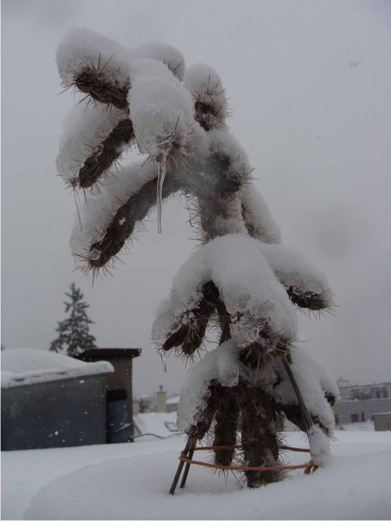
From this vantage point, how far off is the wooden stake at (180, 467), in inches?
29.3 inches.

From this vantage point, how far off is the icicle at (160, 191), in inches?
28.2 inches.

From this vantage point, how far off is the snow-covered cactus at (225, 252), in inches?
29.1 inches.

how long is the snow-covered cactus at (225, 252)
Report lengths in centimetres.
It's about 56.9 centimetres long.

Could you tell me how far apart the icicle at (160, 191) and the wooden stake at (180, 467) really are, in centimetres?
Somewhere around 32.1 centimetres.

